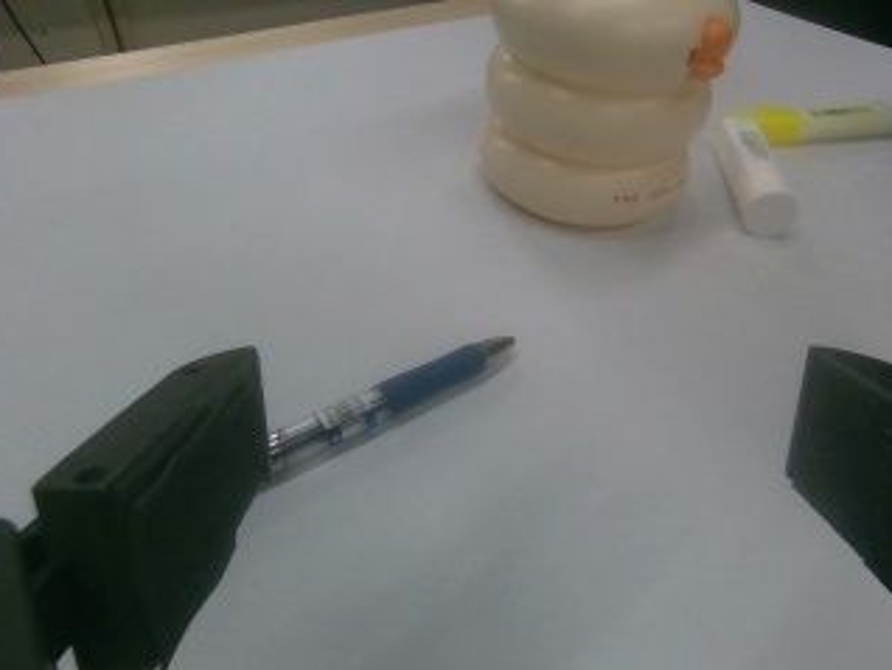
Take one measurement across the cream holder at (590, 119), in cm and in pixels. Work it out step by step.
Real size ≈ 9.5 cm
Edge pixels: (489, 114), (708, 114)
Size in pixels = 708 − 489 = 219 px
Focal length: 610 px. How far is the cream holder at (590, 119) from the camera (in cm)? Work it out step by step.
Distance from the camera = focal length × real size / size in pixels = 610 × 9.5 / 219 = 26.5 cm
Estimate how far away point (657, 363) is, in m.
0.229
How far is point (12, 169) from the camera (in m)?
0.289
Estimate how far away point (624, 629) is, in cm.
16.0
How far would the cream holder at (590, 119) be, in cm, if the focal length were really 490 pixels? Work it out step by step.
Distance from the camera = focal length × real size / size in pixels = 490 × 9.5 / 219 = 21.3 cm
